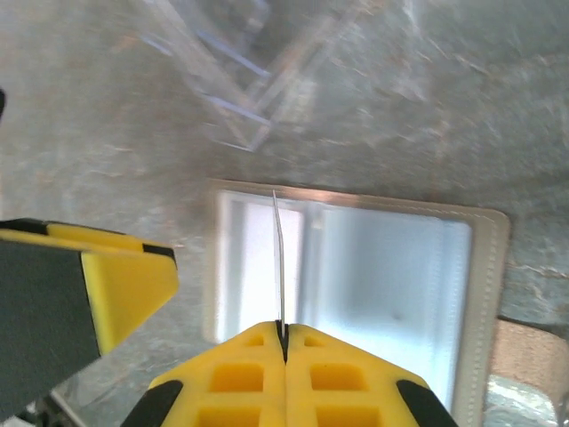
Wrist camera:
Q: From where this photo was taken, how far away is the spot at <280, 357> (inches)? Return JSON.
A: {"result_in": 2.8}
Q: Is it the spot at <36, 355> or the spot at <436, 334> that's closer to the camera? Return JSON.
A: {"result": "spot at <36, 355>"}
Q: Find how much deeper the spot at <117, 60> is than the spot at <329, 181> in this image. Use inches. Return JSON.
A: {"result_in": 4.3}
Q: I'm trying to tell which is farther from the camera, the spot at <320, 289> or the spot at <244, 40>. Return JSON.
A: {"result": "spot at <244, 40>"}
